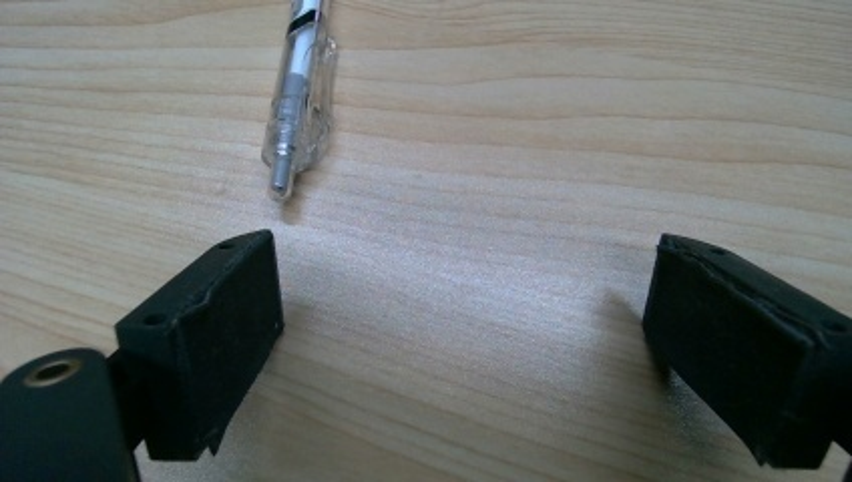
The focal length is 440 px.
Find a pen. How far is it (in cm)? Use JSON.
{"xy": [300, 113], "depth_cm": 11.6}
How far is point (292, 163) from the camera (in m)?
0.111
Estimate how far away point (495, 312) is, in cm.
10.1
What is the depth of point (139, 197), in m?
0.115
